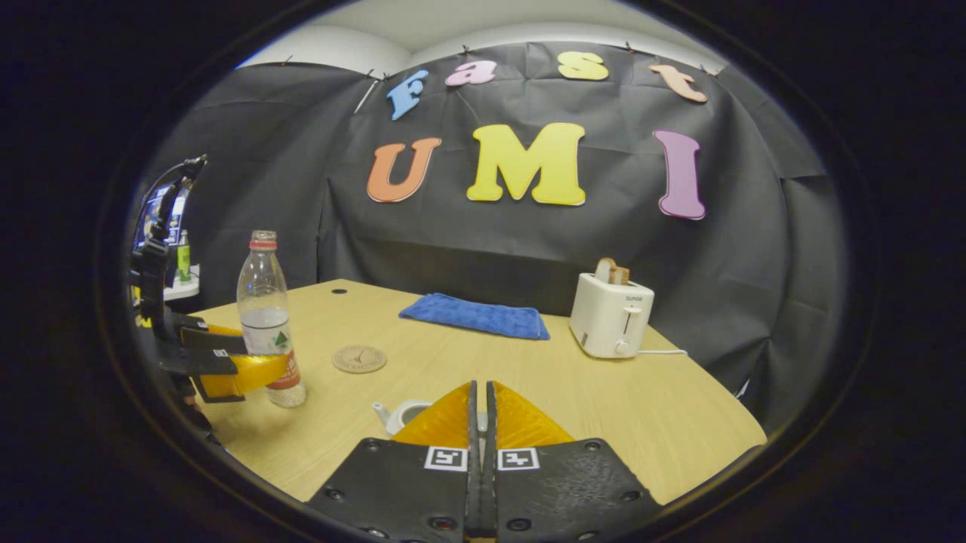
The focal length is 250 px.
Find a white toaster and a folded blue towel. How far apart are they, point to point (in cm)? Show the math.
White toaster: at (610, 315), depth ~ 43.0 cm
Folded blue towel: at (475, 315), depth ~ 62.0 cm
Gap in the image plane ~ 26.0 cm
Depth gap = 62.0 - 43.0 = 19.0 cm
Straight-line distance = sqrt(gap in the image plane**2 + depth gap**2) = sqrt(26.0**2 + 19.0**2) = 32.2 cm
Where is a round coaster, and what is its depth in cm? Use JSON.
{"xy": [359, 359], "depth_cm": 36.2}
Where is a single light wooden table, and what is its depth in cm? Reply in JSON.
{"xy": [641, 407], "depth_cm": 27.2}
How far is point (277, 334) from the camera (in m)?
0.19
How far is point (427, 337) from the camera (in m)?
0.50
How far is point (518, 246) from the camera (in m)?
0.72
